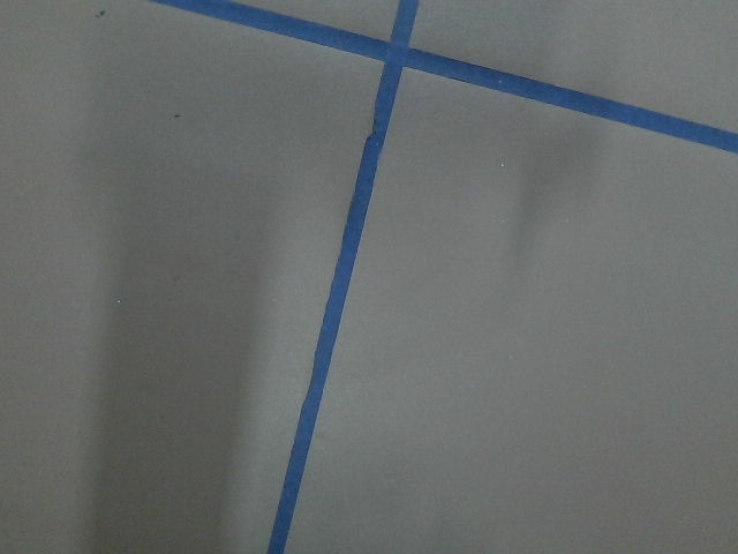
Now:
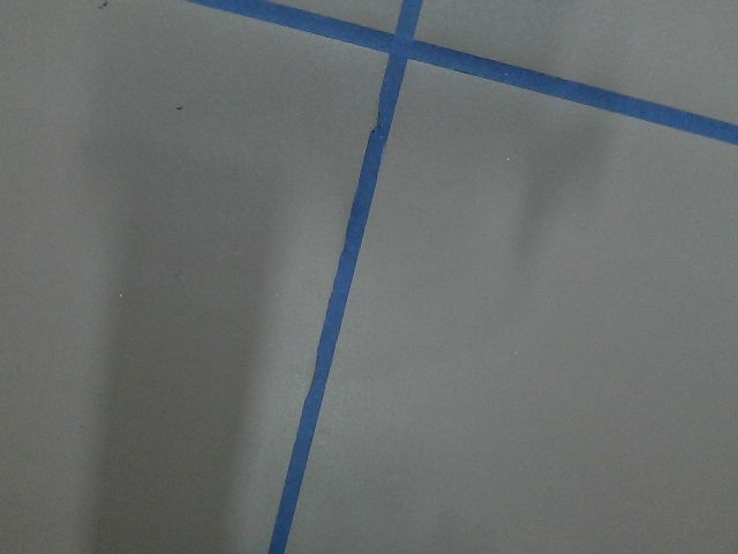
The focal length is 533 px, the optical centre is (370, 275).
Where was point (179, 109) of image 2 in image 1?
[176, 116]
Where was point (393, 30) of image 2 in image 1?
[389, 38]
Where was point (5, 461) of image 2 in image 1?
[3, 467]
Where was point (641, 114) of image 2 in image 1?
[633, 121]
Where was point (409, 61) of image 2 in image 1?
[405, 69]
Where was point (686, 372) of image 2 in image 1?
[680, 374]
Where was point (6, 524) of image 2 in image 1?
[4, 531]
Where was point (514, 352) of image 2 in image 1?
[510, 356]
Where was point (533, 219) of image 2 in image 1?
[527, 225]
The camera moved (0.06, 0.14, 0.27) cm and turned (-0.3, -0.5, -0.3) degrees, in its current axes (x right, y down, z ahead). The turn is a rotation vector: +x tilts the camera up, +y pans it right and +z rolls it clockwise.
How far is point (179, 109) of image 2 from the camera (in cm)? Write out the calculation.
Same point in image 1: (176, 116)
Lens distortion: small
Corrected for the turn = (176, 116) rotated by (0.3, 0.5, 0.3) degrees = (182, 112)
Shift in x = 182 - 179 = 3 px, too small to triangulate
Estimated depth ~ 29.0 cm
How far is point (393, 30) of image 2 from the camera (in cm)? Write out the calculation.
Same point in image 1: (389, 38)
Lens distortion: small
Corrected for the turn = (389, 38) rotated by (0.3, 0.5, 0.3) degrees = (395, 35)
Shift in y = 35 - 30 = 5 px, too small to triangulate
Estimated depth ~ 28.2 cm
